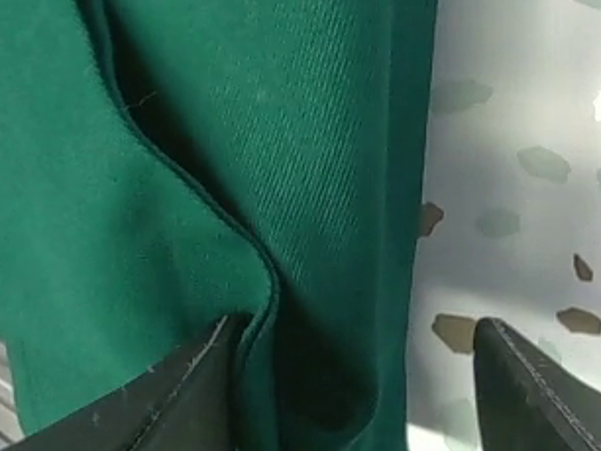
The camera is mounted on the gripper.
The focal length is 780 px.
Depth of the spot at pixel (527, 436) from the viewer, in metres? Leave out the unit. 0.100
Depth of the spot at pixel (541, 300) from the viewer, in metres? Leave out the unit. 0.166
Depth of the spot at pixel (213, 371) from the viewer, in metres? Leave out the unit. 0.121
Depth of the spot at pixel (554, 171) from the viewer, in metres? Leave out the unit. 0.153
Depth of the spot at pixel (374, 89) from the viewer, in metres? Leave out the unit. 0.124
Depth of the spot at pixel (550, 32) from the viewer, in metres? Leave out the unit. 0.145
